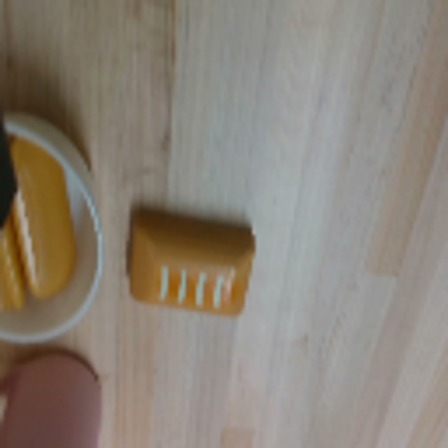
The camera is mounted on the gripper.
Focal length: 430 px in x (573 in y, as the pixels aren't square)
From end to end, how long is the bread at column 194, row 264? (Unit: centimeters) around 8.9 cm
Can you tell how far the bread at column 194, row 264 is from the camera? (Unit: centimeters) around 32.4 cm
